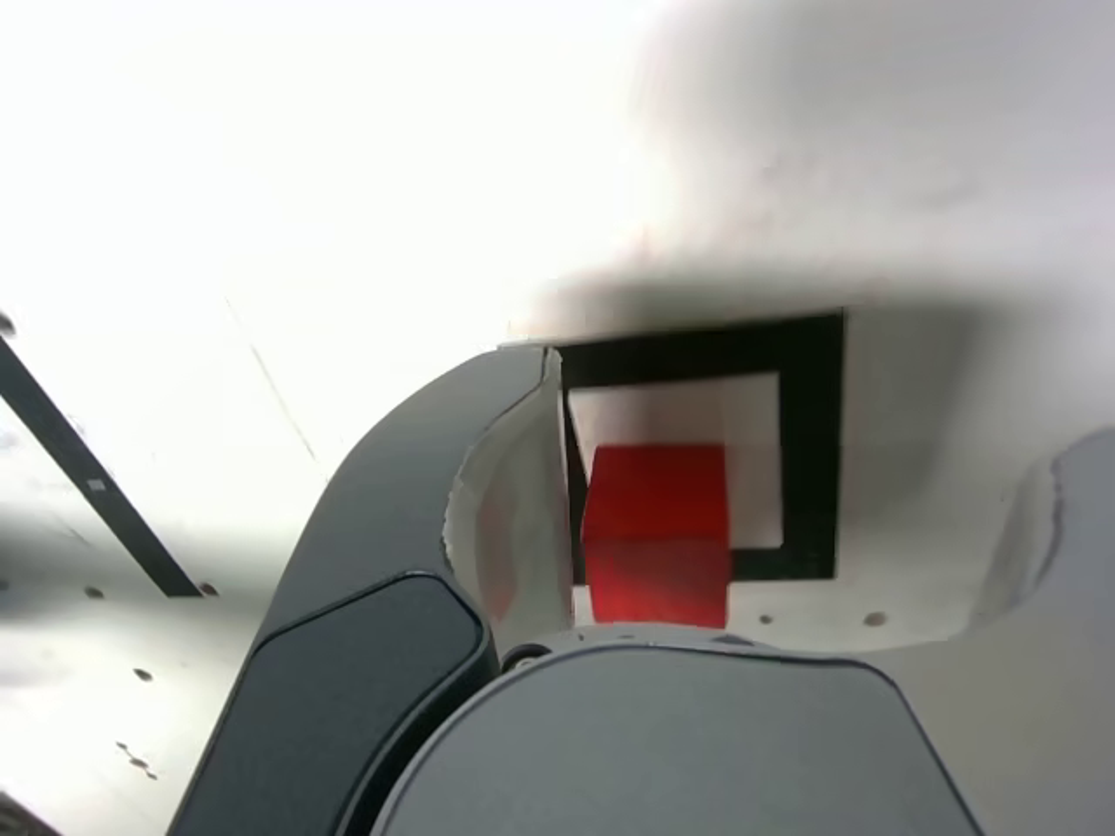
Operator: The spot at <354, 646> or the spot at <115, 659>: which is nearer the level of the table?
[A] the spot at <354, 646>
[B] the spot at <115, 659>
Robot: [B] the spot at <115, 659>
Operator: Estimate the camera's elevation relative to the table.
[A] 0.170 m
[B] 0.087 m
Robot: [A] 0.170 m
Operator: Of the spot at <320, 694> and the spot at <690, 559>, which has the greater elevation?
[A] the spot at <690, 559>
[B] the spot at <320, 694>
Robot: [B] the spot at <320, 694>
